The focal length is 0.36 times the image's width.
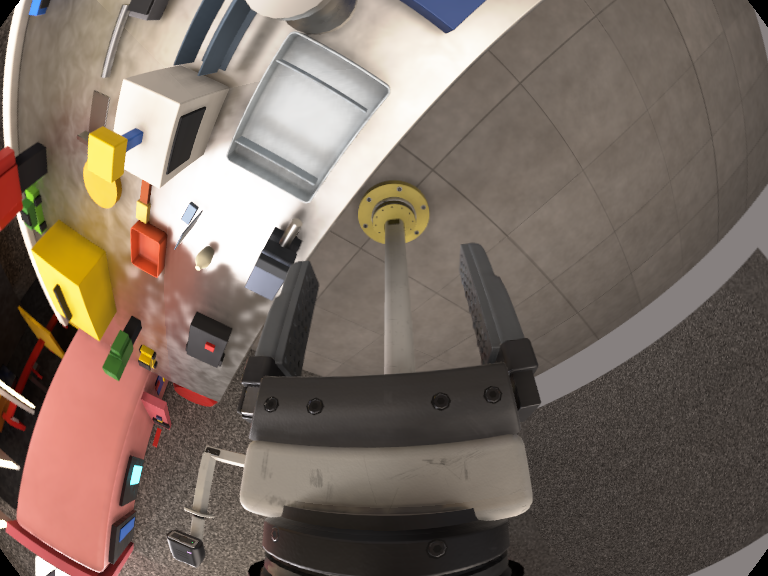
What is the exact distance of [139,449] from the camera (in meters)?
1.043

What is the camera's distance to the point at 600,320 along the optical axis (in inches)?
82.48

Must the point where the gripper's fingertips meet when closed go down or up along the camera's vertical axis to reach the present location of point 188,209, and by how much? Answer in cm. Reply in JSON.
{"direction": "up", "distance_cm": 14.1}

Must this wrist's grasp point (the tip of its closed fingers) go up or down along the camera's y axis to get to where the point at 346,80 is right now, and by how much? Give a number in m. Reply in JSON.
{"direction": "up", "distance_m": 0.274}

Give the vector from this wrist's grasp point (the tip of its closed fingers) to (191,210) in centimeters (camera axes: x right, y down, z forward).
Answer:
(-37.3, -13.9, 30.8)

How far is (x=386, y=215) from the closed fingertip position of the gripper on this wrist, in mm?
1209

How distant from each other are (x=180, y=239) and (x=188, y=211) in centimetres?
7.3

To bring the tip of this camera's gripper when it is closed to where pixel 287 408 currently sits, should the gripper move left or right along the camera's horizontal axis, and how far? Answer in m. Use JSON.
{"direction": "left", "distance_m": 0.026}

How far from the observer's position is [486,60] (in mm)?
836

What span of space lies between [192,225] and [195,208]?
0.033 metres

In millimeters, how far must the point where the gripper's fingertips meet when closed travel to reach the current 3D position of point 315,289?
36

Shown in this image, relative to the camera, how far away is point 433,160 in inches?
47.04

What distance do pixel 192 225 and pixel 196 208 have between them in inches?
1.32

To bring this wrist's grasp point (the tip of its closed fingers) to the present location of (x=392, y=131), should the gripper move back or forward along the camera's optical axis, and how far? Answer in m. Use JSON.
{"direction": "forward", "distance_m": 0.238}

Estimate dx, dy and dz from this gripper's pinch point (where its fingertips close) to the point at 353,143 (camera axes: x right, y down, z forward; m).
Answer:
(-0.047, -0.207, 0.251)

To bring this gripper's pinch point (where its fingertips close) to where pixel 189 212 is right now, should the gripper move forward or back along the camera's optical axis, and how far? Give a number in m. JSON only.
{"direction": "forward", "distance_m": 0.310}

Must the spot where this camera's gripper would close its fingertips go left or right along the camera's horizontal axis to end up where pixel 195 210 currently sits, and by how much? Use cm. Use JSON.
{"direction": "left", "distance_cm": 36.3}

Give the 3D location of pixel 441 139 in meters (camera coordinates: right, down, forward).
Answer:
(0.259, -0.668, 1.119)

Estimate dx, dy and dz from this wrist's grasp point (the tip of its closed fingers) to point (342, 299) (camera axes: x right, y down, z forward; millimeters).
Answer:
(-281, 89, 1747)

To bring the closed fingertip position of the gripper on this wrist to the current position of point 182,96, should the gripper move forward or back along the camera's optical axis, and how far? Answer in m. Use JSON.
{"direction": "forward", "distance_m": 0.086}
